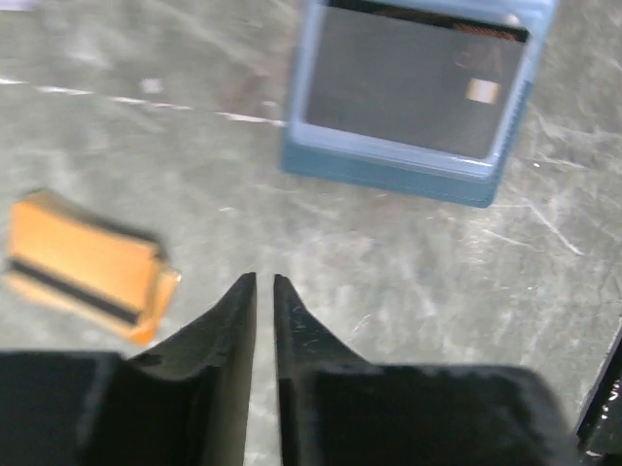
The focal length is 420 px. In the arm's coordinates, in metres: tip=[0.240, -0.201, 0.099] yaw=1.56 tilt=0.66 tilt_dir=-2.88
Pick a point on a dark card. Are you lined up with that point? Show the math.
Dark card: pixel (413, 73)
Going straight down, the gripper lands at: (301, 231)
Error right in the picture: about 0.050 m
Error up in the picture: about 0.078 m
Picture right, in the arm's axes = (cos(yaw), sin(yaw)) = (cos(1.56), sin(1.56)) = (0.011, 1.000)
Picture up, in the arm's axes = (-sin(yaw), cos(yaw)) = (-1.000, 0.011)
Move = error right * picture right + error up * picture up = 0.050 * (0.011, 1.000) + 0.078 * (-1.000, 0.011) = (-0.077, 0.051) m
Target = tip + move = (0.240, -0.201) + (-0.077, 0.051) = (0.163, -0.150) m
Length of the move = sqrt((-0.077)^2 + 0.051^2) = 0.092 m
Lined up (within 0.02 m)? 0.092 >= 0.02, so no
